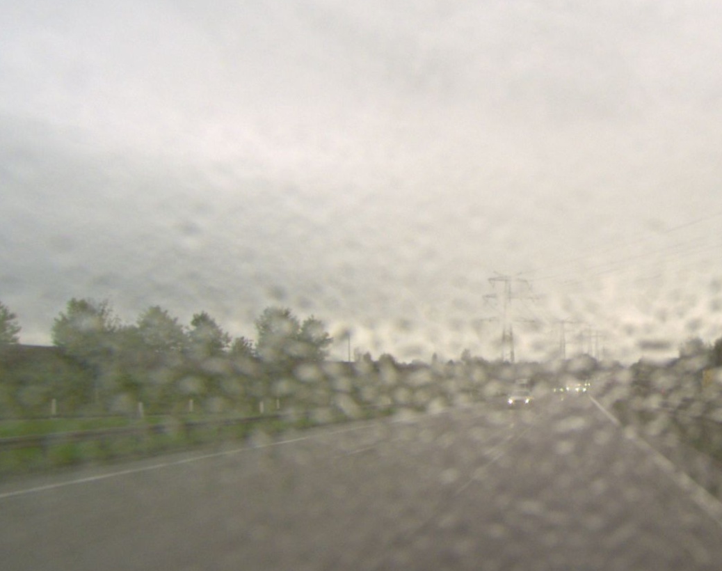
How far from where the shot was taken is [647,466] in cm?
1131

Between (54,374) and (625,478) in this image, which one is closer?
(625,478)

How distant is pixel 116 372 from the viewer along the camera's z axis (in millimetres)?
54990

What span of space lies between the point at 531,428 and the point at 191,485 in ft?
46.0

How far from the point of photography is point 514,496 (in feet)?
30.0

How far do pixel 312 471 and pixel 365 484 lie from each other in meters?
2.62

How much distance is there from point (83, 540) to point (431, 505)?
4.17 meters

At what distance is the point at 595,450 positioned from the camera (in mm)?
14827

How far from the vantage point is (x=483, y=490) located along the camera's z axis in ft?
32.9

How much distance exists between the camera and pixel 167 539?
8458 millimetres

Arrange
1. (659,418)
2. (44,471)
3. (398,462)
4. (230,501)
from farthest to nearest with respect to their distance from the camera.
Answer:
1. (659,418)
2. (44,471)
3. (398,462)
4. (230,501)

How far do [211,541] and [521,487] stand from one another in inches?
188

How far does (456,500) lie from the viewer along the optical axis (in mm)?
9191

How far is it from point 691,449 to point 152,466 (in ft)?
43.9

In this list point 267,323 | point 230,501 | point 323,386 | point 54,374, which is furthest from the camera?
point 267,323

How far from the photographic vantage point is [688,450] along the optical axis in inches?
530

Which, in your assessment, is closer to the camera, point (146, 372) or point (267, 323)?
point (146, 372)

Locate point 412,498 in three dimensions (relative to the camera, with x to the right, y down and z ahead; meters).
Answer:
(0.80, 3.28, 9.81)

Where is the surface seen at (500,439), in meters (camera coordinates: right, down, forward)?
(4.35, 4.79, 19.48)

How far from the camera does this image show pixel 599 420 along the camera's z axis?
87.0 feet

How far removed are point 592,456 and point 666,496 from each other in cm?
566

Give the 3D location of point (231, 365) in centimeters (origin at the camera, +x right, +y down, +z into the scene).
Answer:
(-1121, 792, 6694)

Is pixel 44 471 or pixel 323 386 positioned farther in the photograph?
pixel 323 386
